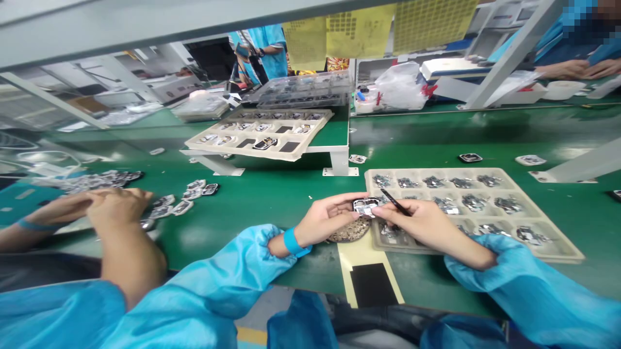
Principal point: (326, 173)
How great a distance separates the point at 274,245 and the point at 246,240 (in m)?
0.05

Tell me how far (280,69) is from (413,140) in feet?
3.98

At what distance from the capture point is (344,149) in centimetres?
31.1

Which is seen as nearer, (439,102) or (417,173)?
(417,173)

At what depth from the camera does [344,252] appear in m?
0.28

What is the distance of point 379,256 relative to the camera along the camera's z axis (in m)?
0.27

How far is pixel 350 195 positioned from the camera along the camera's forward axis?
257 millimetres

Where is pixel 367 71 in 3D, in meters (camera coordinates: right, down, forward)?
(0.716, -2.357, 2.632)

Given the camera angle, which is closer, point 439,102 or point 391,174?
point 391,174

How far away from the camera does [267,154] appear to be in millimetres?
289

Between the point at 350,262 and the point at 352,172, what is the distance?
0.26 m

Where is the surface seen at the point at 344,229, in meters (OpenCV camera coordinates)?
(0.036, 0.153, 0.306)

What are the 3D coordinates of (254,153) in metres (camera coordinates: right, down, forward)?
(-0.142, -0.051, 0.299)

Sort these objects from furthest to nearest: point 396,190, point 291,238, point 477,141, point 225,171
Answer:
point 477,141, point 225,171, point 396,190, point 291,238

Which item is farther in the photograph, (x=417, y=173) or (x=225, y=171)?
(x=225, y=171)

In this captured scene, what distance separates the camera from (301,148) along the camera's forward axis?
0.29m

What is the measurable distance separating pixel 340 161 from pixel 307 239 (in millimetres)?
220

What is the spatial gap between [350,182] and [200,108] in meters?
0.96

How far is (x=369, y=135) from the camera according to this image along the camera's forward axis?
777mm

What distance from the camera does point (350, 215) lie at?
8.96 inches

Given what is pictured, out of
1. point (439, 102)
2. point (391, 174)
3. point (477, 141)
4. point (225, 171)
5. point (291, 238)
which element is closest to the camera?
point (291, 238)

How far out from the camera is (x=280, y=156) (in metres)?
0.28

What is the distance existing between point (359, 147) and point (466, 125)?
48.6 cm
